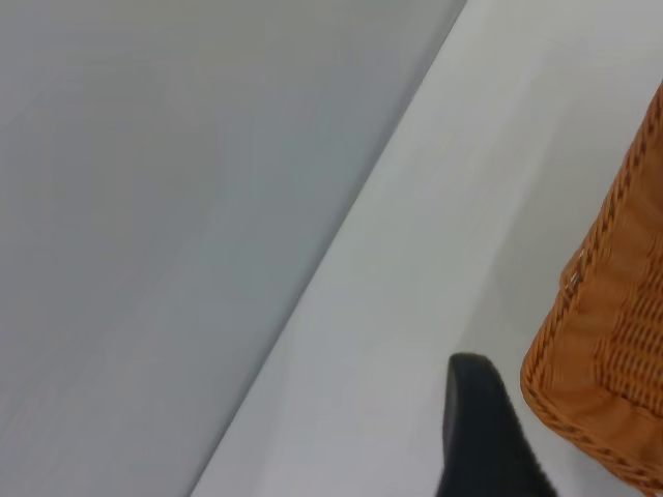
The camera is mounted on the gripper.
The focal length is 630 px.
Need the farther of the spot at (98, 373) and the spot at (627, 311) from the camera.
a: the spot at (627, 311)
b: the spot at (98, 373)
b
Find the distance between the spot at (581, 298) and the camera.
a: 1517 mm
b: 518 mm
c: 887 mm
b
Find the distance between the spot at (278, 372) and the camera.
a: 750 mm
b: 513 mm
a
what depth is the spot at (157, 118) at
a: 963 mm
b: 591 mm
b
